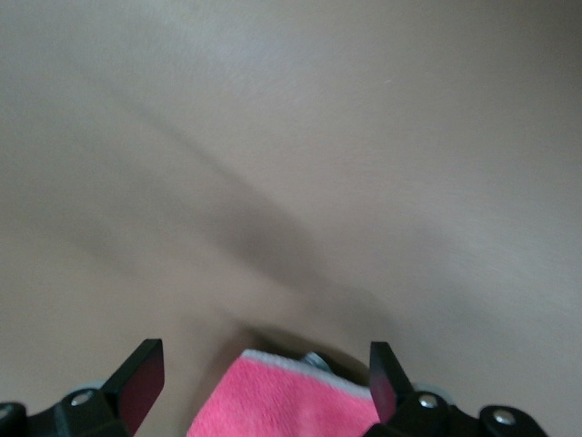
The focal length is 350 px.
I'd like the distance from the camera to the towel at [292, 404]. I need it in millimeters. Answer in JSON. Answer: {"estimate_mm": 196}
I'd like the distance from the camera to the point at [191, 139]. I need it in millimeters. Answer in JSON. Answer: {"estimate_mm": 207}
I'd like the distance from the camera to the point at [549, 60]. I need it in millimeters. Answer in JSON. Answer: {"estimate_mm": 194}
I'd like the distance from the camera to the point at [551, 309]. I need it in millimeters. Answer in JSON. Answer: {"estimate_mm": 217}
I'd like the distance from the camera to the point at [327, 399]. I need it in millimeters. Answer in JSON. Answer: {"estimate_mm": 196}
